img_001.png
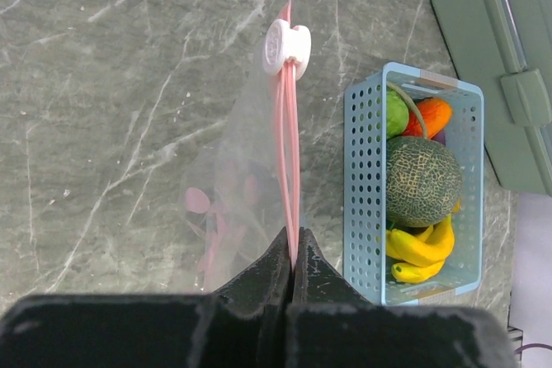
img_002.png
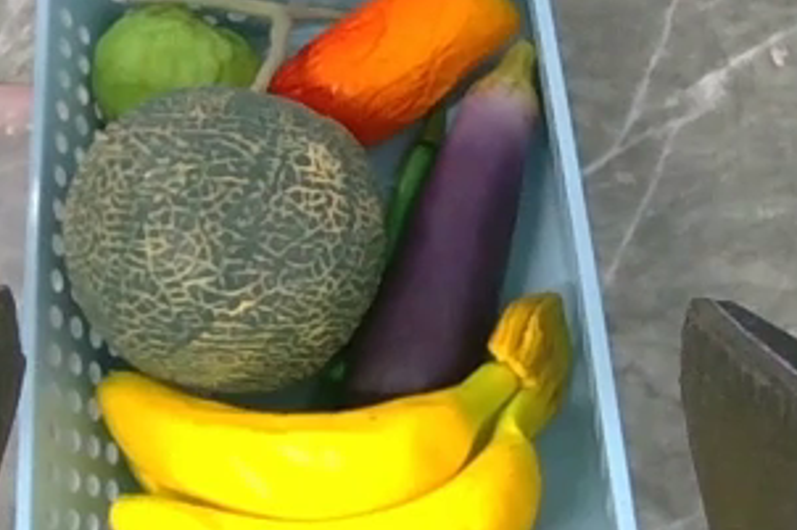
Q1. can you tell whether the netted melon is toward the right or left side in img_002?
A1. left

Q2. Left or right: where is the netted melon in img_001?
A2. right

